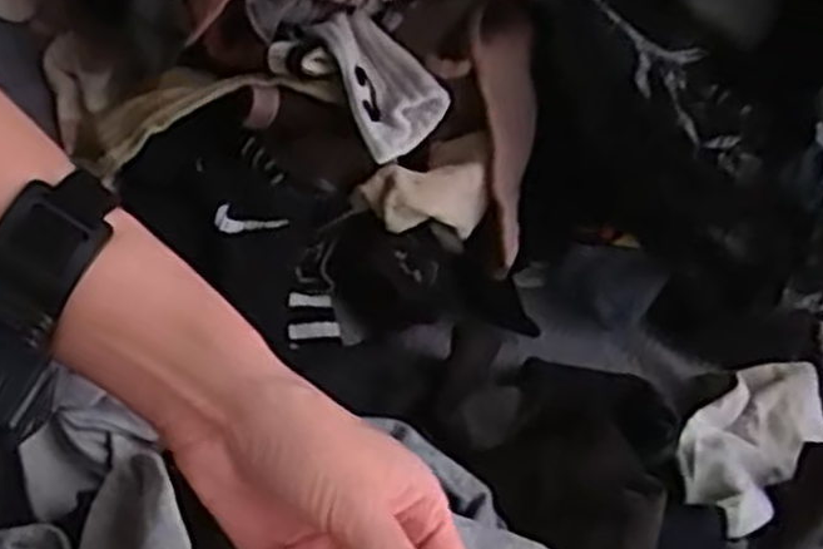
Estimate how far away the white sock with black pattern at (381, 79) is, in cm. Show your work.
Endpoints: (340, 12), (410, 153)
Real size ≈ 9.9 cm
Size in pixels = √((410 - 340)² + (153 - 12)²) = 157 px
Focal length ≈ 1000 px
Depth = focal length · real size / size in pixels = 1000 · 9.9 / 157 = 63.1 cm
